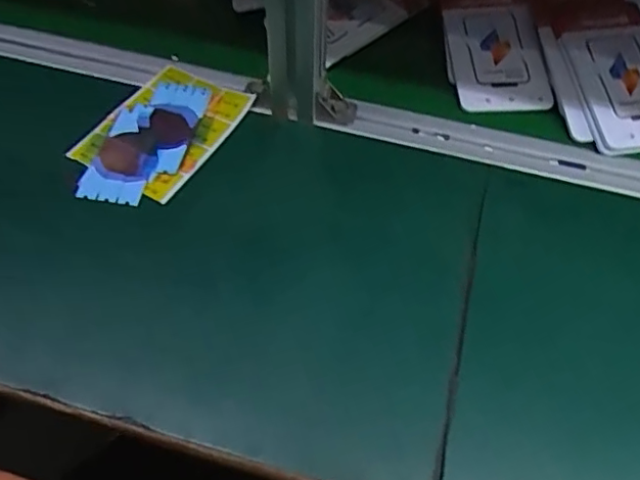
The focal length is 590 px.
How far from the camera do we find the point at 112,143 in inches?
19.53

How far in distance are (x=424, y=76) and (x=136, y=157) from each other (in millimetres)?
293

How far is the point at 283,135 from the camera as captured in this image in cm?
53.1

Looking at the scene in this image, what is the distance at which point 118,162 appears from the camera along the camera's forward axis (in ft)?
1.611

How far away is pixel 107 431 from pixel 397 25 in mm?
456

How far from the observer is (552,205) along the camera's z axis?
1.619 ft

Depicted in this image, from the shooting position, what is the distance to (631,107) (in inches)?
20.41

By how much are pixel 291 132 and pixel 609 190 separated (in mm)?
277

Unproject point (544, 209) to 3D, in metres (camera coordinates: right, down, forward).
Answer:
(0.187, -0.025, 0.491)

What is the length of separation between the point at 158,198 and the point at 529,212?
301 millimetres

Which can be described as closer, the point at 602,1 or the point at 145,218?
the point at 145,218

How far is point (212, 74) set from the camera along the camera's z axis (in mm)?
546

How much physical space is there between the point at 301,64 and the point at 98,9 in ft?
0.730

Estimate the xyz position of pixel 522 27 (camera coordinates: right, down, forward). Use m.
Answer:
(0.195, -0.205, 0.566)

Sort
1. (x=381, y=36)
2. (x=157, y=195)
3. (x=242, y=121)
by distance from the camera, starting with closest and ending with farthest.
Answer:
(x=157, y=195)
(x=242, y=121)
(x=381, y=36)

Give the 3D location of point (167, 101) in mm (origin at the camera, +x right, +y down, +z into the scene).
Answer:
(-137, -124, 528)

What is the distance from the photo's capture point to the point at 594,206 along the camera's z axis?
491mm

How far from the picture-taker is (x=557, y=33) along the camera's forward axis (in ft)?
1.814

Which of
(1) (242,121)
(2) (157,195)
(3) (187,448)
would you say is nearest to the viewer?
(3) (187,448)

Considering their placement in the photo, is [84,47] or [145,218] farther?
[84,47]

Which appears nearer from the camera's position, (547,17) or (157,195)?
(157,195)

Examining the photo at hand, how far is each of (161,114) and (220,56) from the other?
0.096m

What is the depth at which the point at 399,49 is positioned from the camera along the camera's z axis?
59.1 centimetres
